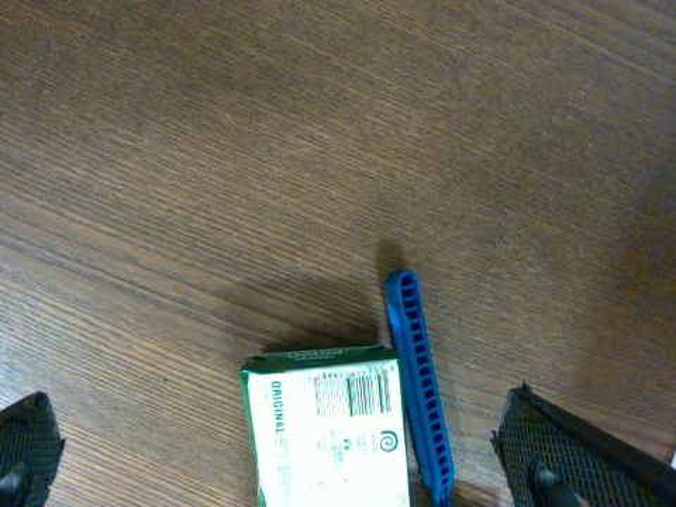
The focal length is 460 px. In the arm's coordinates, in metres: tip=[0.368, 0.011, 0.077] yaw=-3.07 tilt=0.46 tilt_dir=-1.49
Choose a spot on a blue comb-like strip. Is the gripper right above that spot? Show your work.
Blue comb-like strip: pixel (402, 282)
Going straight down, the gripper lands at: (280, 343)
Offset right in the picture ≈ 0.046 m
Offset up in the picture ≈ 0.024 m
Picture right, in the arm's axes = (cos(yaw), sin(yaw)) = (cos(-3.07), sin(-3.07)) = (-0.997, -0.072)
Picture up, in the arm's axes = (-sin(yaw), cos(yaw)) = (0.072, -0.997)
Move = offset right · picture right + offset up · picture up = 0.046 · (-0.997, -0.072) + 0.024 · (0.072, -0.997) = (-0.044, -0.027) m
Target = tip + move = (0.368, 0.011) + (-0.044, -0.027) = (0.324, -0.016) m
Length of the move = √((-0.044)² + (-0.027)²) = 0.052 m
Lined up (within 0.02 m)? 0.052 ≥ 0.02, so no
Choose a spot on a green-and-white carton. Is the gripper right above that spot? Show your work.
Green-and-white carton: pixel (324, 403)
Going straight down, the gripper lands at: (280, 343)
Offset right in the picture ≈ 0.015 m
Offset up in the picture ≈ -0.017 m
Picture right, in the arm's axes = (cos(yaw), sin(yaw)) = (cos(-3.07), sin(-3.07)) = (-0.997, -0.072)
Picture up, in the arm's axes = (-sin(yaw), cos(yaw)) = (0.072, -0.997)
Move = offset right · picture right + offset up · picture up = 0.015 · (-0.997, -0.072) + (-0.017) · (0.072, -0.997) = (-0.016, 0.016) m
Target = tip + move = (0.368, 0.011) + (-0.016, 0.016) = (0.352, 0.027) m
Length of the move = √((-0.016)² + 0.016²) = 0.023 m
Lined up (within 0.02 m)? 0.023 ≥ 0.02, so no
